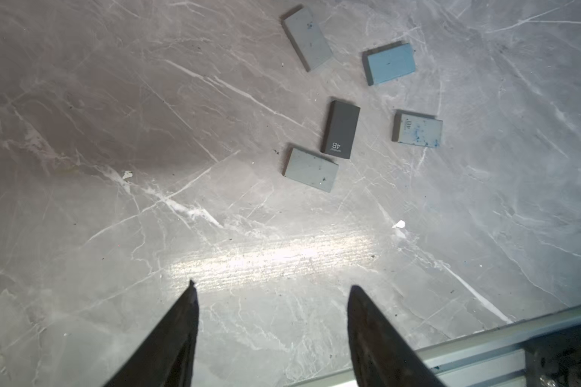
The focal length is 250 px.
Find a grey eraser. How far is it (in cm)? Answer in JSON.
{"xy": [304, 34], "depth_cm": 21.2}
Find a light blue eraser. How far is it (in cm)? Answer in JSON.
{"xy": [389, 63], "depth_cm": 22.7}
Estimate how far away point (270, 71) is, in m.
0.22
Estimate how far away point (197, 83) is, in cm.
20.8
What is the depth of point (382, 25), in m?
0.23
